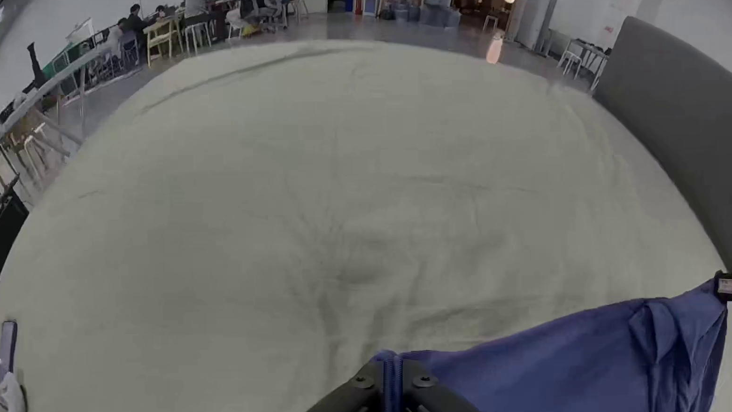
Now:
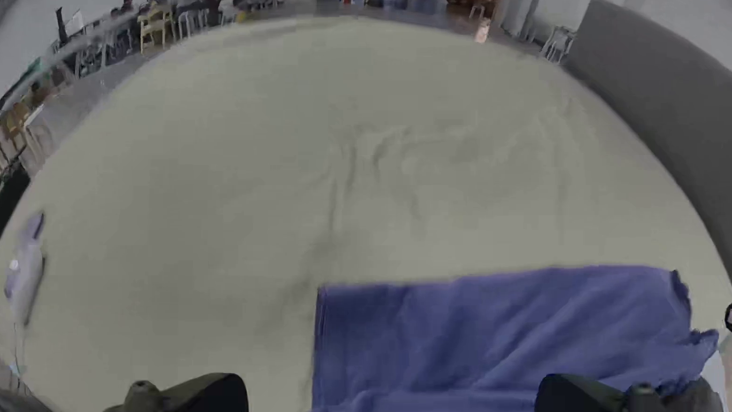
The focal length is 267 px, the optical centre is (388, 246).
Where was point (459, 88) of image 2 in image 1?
[494, 161]
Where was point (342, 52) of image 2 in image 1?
[337, 99]
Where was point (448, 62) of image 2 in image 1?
[474, 109]
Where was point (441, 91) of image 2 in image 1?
[470, 172]
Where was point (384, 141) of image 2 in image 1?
[385, 309]
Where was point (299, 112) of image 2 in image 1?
[262, 236]
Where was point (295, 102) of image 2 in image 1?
[259, 211]
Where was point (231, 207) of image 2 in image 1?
out of view
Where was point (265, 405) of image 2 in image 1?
out of view
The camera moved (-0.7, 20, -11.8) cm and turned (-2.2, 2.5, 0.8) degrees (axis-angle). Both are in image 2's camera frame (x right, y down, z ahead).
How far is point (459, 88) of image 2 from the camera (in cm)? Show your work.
In image 1: (494, 161)
Lens distortion: too large to triangulate
Estimated depth ≈ 53.2 cm
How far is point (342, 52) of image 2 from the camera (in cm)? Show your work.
In image 1: (337, 99)
Lens distortion: too large to triangulate
Estimated depth ≈ 58.9 cm
